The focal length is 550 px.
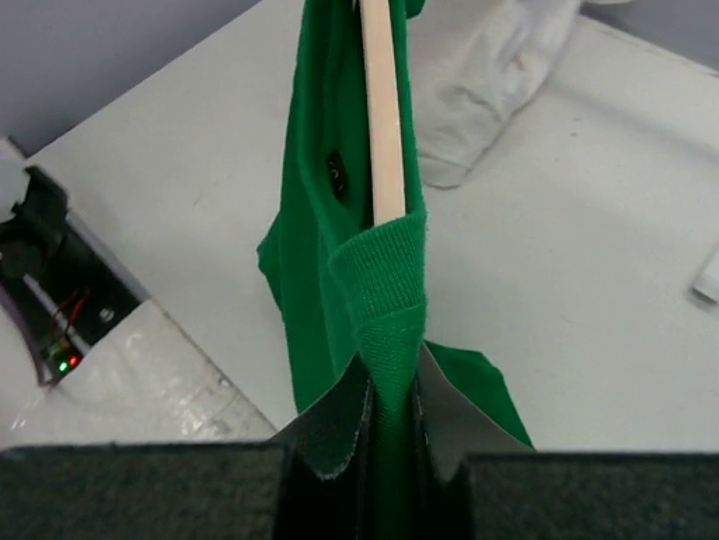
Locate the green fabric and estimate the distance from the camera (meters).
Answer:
(379,284), 0.109 meters

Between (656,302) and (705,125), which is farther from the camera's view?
(705,125)

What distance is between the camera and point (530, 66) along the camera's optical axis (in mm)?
673

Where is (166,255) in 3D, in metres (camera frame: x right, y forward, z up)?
(-0.230, 0.675, 0.017)

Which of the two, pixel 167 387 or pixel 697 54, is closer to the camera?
pixel 167 387

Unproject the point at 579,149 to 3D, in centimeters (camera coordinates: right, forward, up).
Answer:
(27.1, 65.8, 14.9)

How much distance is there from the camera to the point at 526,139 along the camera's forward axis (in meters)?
0.678

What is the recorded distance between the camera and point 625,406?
49.7 centimetres

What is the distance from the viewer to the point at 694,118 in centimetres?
65.4

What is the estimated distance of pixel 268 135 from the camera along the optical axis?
75.3 centimetres

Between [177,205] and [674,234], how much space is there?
23.35 inches

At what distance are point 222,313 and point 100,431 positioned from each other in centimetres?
16.5

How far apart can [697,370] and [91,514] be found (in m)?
0.583

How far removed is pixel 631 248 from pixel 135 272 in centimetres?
56.7

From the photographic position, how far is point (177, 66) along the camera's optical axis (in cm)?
86.3

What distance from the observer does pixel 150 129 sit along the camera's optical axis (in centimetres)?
79.7

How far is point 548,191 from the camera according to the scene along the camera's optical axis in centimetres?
63.3

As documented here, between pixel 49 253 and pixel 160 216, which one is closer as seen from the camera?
pixel 49 253
